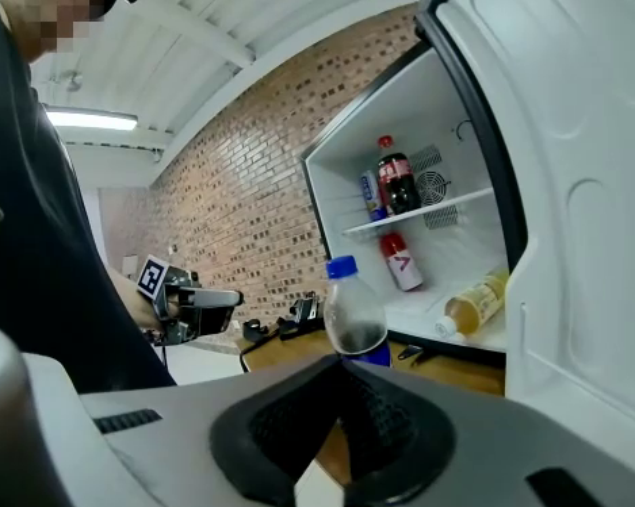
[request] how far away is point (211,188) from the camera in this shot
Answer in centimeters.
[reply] 180.5
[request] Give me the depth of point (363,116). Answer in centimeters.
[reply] 32.9
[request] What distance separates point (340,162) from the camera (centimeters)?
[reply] 51.5
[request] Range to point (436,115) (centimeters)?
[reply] 32.7
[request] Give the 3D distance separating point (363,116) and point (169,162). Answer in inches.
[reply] 107.9
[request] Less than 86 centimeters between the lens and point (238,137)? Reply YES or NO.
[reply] NO
